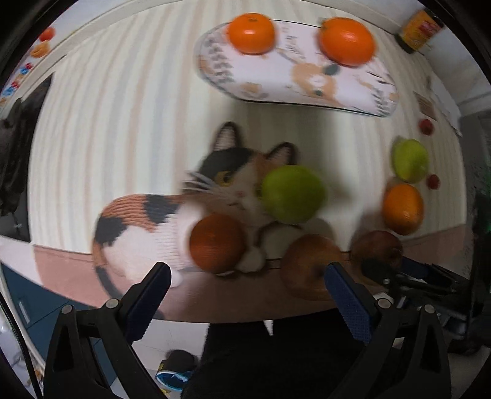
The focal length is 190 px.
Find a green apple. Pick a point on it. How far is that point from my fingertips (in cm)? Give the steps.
Where the fingertips would meet: pixel (246, 258), depth ≈ 13.1 cm
Green apple: pixel (292, 193), depth ≈ 14.9 cm
Ahead = object depth - fingertip depth = 14.9 - 13.1 = 1.8 cm
Right of the fingertips ≈ 3.7 cm
Down from the fingertips ≈ -4.8 cm
Total distance = sqrt(ahead^2 + right^2 + down^2) = sqrt(1.8^2 + 3.7^2 + (-4.8)^2) = 6.3 cm
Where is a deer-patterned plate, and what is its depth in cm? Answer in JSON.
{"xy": [292, 74], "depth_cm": 18.3}
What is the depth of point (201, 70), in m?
0.16
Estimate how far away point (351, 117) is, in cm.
19.5
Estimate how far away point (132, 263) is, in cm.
19.2
